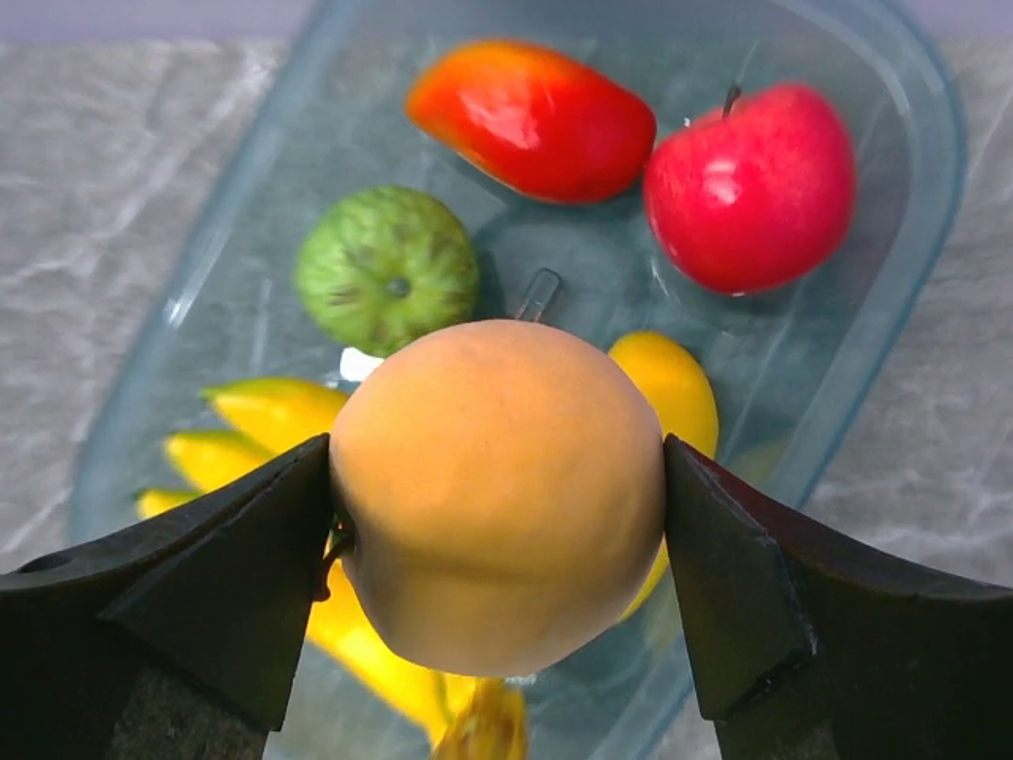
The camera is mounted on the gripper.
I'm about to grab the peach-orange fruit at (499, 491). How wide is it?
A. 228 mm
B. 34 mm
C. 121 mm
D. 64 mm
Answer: D
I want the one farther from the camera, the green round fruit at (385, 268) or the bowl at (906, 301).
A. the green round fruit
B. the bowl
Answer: A
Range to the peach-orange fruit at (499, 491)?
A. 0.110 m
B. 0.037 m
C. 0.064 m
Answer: A
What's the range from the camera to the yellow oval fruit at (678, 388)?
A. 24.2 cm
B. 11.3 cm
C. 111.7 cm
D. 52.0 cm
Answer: A
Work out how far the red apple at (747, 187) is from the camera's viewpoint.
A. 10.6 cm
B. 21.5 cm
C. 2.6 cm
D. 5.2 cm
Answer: B
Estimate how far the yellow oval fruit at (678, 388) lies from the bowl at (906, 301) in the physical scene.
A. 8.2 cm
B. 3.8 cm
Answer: A
